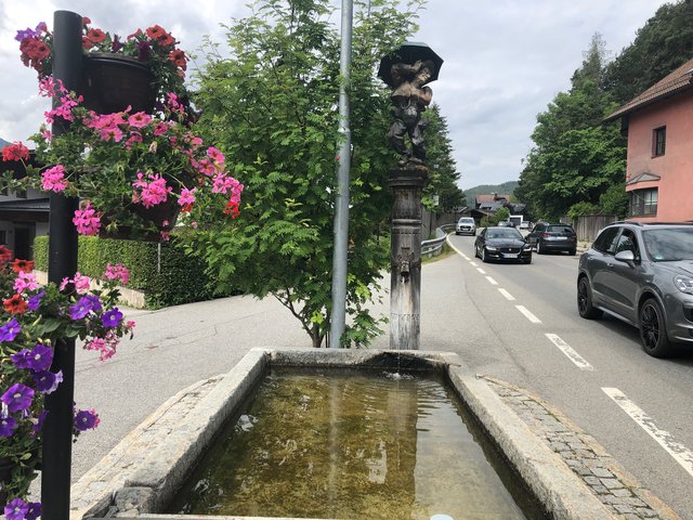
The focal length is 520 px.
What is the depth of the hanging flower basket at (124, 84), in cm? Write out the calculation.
Edges: (84, 86), (153, 86)
Real span ≈ 28.8 cm
Span in pixels = 153 − 84 = 69 px
Depth = focal length × real span / span in pixels = 520 × 28.8 / 69 = 217.0 cm
